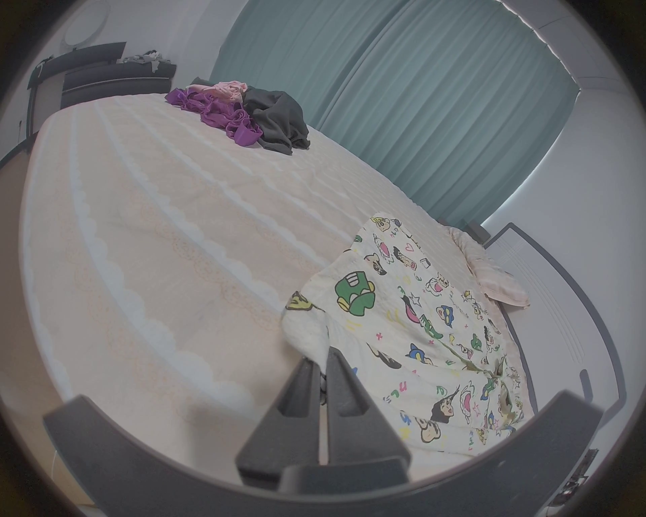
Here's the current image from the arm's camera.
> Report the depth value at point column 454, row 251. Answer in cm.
That's 76.9 centimeters.
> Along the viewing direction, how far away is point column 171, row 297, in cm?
That's 9.3 centimeters.
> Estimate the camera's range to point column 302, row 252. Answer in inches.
Its depth is about 7.5 inches.
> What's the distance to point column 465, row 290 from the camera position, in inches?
It's roughly 17.8 inches from the lens.
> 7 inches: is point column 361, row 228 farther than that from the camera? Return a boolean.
true
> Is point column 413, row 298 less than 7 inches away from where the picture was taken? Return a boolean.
false
